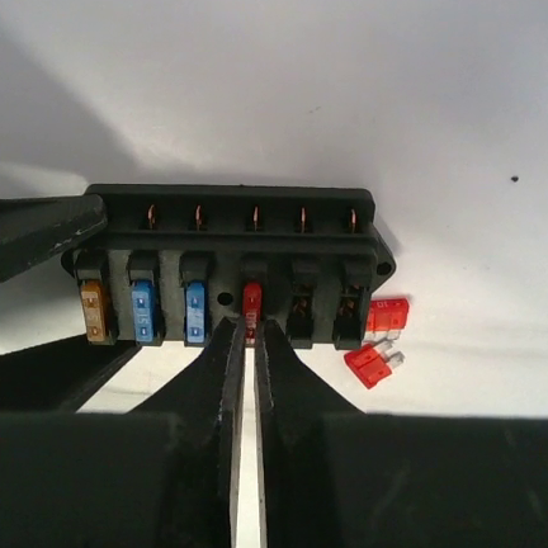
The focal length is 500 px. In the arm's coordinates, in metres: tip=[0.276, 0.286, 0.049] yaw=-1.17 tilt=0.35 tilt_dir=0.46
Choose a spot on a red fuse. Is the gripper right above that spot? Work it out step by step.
Red fuse: pixel (369, 365)
Where the gripper would land: (241, 313)
Error right in the image ≈ 0.049 m
Error up in the image ≈ -0.044 m
Image right, in the arm's axes = (cos(yaw), sin(yaw)) = (cos(-1.17), sin(-1.17)) = (0.390, -0.921)
Image up, in the arm's axes = (-sin(yaw), cos(yaw)) = (0.921, 0.390)
Move = error right * image right + error up * image up = 0.049 * (0.390, -0.921) + (-0.044) * (0.921, 0.390) = (-0.021, -0.062) m
Target = tip + move = (0.276, 0.286) + (-0.021, -0.062) = (0.255, 0.224) m
Length of the move = sqrt((-0.021)^2 + (-0.062)^2) = 0.065 m
Lined up (within 0.02 m)? 0.065 >= 0.02, so no
